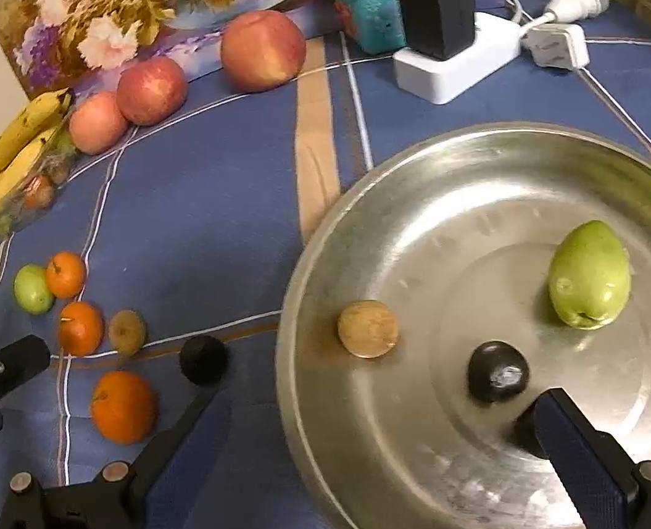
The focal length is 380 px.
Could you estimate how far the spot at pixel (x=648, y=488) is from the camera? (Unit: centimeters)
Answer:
4.5 centimetres.
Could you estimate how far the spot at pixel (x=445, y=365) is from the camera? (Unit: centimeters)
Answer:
16.1 centimetres.
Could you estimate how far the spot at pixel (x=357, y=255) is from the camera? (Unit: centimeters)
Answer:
18.3 centimetres.
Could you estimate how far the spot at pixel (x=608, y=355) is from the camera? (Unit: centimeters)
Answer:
13.8 centimetres.
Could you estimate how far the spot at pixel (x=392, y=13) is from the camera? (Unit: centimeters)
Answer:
27.3 centimetres.
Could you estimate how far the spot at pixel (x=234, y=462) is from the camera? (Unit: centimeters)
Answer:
16.4 centimetres.
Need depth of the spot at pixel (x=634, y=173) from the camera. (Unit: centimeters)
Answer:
15.2 centimetres.
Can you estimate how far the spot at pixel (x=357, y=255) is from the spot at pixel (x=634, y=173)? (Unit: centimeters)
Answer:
16.1 centimetres.
